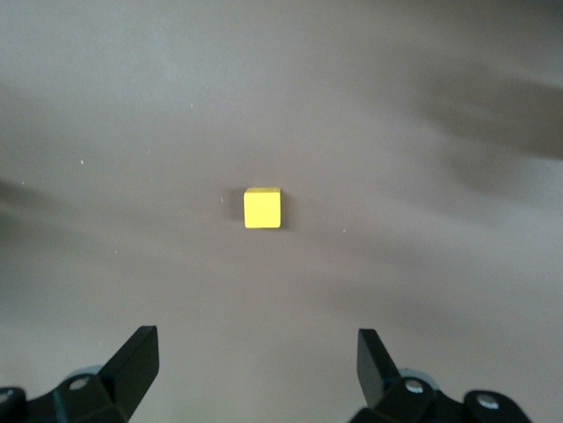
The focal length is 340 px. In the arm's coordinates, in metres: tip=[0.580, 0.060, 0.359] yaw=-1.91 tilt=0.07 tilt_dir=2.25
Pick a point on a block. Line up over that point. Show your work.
Block: at (262, 210)
Going straight down, the gripper lands at: (282, 215)
Offset right in the picture ~ -0.027 m
Offset up in the picture ~ 0.008 m
Picture right, in the arm's axes = (cos(yaw), sin(yaw)) = (cos(-1.91), sin(-1.91)) = (-0.333, -0.943)
Picture up, in the arm's axes = (-sin(yaw), cos(yaw)) = (0.943, -0.333)
Move = offset right * picture right + offset up * picture up = -0.027 * (-0.333, -0.943) + 0.008 * (0.943, -0.333) = (0.017, 0.023) m
Target = tip + move = (0.580, 0.060) + (0.017, 0.023) = (0.597, 0.083) m
Distance to move = sqrt(0.017**2 + 0.023**2) = 0.029 m
Already lined up (within 0.02 m)? 0.029 >= 0.02, so no
